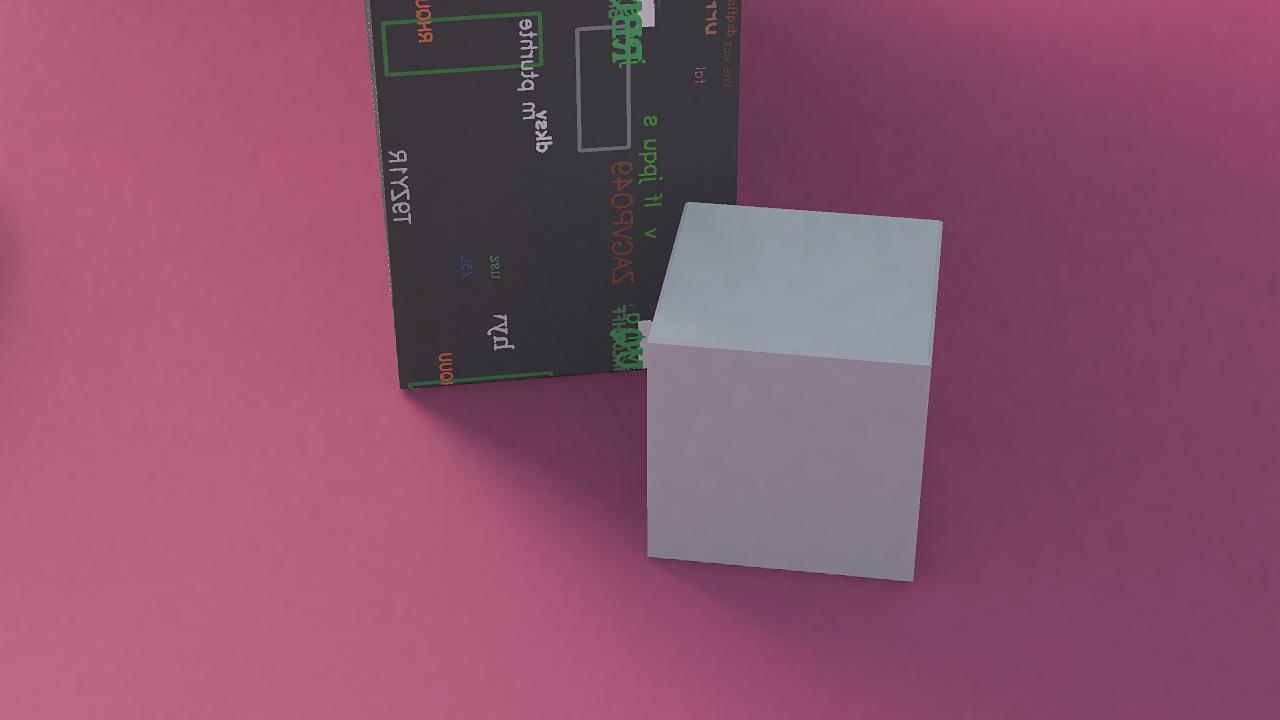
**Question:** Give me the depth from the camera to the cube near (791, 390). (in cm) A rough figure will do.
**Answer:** 28 centimeters.

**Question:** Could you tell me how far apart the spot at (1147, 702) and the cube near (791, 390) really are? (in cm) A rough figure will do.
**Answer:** 6 centimeters.

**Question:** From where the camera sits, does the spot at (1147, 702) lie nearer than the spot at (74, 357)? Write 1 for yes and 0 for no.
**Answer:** 1

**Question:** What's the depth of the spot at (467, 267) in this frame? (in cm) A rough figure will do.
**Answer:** 33 centimeters.

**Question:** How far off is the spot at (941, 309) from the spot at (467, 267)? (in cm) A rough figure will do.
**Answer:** 8 centimeters.

